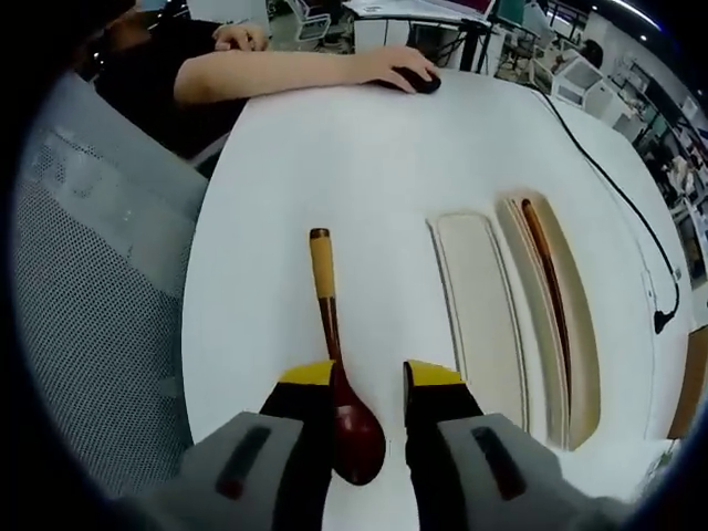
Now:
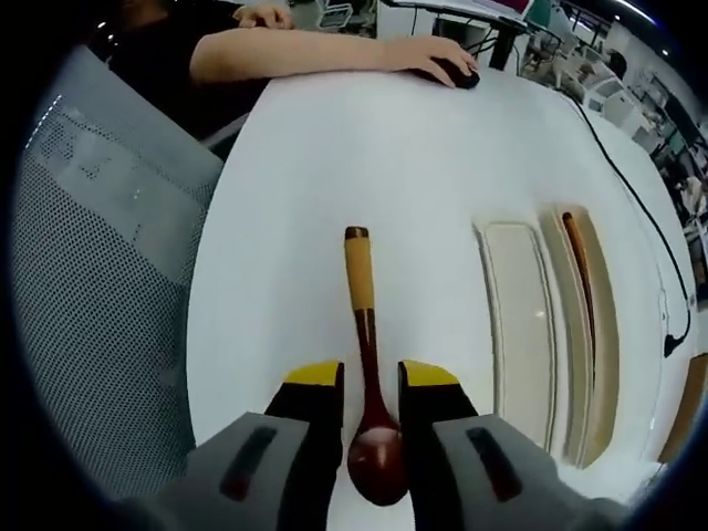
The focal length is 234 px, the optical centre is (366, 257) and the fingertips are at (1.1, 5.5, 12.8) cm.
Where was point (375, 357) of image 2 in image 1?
[338, 339]
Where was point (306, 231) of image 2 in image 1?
[280, 237]
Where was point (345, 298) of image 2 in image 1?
[312, 290]
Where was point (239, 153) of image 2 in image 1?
[222, 170]
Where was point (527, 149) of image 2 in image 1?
[485, 145]
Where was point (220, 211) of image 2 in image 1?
[207, 225]
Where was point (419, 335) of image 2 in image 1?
[379, 321]
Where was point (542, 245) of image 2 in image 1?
[498, 232]
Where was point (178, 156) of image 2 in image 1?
[166, 176]
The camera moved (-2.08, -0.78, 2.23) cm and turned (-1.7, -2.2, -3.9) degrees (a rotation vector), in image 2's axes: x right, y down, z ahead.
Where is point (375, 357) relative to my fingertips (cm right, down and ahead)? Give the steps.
In image 1: (338, 339)
Lens distortion: too large to triangulate
Depth by eye ≈ 12.8 cm
Right of the camera ≈ 0.5 cm
Down from the camera ≈ 5.9 cm
From the fingertips = (right, down, depth) - fingertips = (0.5, 5.9, 12.8) - (1.1, 5.5, 12.8) = (-0.6, 0.4, 0.0) cm
Would the fingertips close on that exact spot? yes
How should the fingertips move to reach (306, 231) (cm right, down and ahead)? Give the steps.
In image 1: (280, 237)
Lens distortion: too large to triangulate
Depth by eye ≈ 16.0 cm
Right of the camera = (x - centre x) × depth / focal length = (306 - 366) × 16.0 / 234 = -4.1 cm
Down from the camera = (y - centre y) × depth / focal length = (231 - 257) × 16.0 / 234 = -1.8 cm
From the fingertips = (right, down, depth) - fingertips = (-4.1, -1.8, 16.0) - (1.1, 5.5, 12.8) = (-5.2, -7.3, 3.2) cm
Would the fingertips close on that exact spot? no
